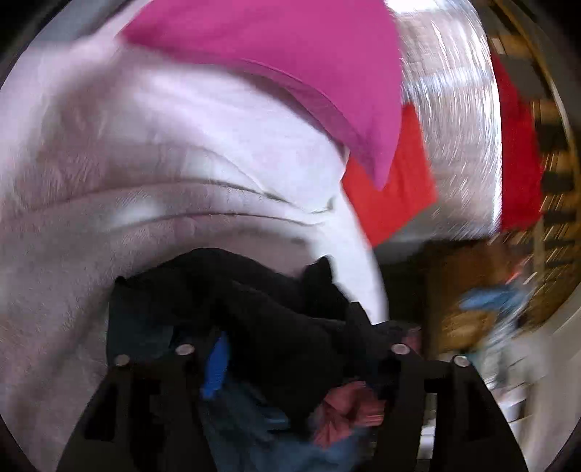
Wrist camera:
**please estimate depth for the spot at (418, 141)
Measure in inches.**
22.5

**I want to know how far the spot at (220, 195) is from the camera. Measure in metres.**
0.181

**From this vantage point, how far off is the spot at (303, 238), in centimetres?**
29.7

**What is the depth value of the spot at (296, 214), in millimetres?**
288

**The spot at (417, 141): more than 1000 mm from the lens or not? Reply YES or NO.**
NO

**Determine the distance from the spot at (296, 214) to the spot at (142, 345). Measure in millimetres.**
236

